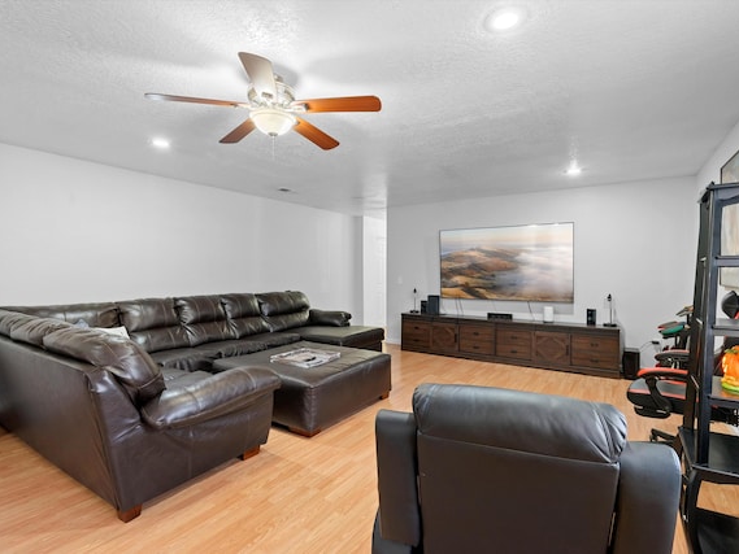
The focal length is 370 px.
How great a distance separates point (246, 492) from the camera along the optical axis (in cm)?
220

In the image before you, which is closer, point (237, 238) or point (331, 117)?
point (331, 117)

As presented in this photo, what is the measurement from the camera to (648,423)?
3159 mm

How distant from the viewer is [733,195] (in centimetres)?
151

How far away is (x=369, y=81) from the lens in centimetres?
223

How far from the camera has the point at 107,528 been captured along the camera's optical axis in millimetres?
1899

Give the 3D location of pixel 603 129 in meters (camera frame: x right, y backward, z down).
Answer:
(1.89, -2.97, -1.20)

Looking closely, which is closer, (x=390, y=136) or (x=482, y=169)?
(x=390, y=136)

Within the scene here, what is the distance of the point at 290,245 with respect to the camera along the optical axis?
6301 mm

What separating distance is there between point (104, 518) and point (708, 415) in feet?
9.65

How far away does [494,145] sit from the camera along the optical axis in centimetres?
339

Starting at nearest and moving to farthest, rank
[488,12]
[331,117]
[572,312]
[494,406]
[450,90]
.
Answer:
[494,406], [488,12], [450,90], [331,117], [572,312]

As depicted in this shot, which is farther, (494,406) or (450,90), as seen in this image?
(450,90)

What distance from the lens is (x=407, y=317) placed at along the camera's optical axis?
607cm

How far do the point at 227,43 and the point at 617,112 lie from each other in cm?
261

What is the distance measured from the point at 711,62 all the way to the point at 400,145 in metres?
2.08

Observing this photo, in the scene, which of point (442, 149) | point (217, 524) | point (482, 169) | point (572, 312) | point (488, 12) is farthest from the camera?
point (572, 312)

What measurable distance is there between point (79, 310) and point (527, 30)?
4244mm

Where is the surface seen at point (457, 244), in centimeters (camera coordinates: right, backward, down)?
(143, -594, -52)

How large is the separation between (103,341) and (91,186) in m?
2.93

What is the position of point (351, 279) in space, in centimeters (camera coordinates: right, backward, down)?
(-37, -776, 5)

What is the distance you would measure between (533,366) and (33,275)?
5.76 meters

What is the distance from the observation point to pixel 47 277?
12.0ft
